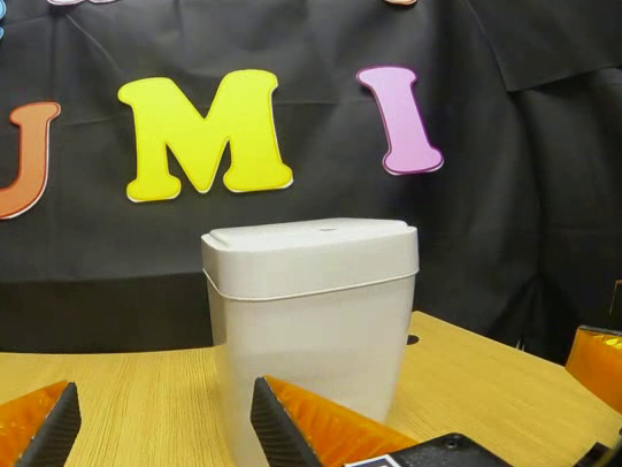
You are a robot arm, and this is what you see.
<question>Less than 490 millimeters between the lens and the white desktop bin located at (307, 353)? Reply YES or NO.</question>
<answer>YES</answer>
<question>Which sits further from the lens, pixel (222, 117) or pixel (452, 175)?</question>
<answer>Pixel (452, 175).</answer>
<question>Give me the range from the camera to pixel (332, 188).</question>
<answer>About 744 millimeters.</answer>
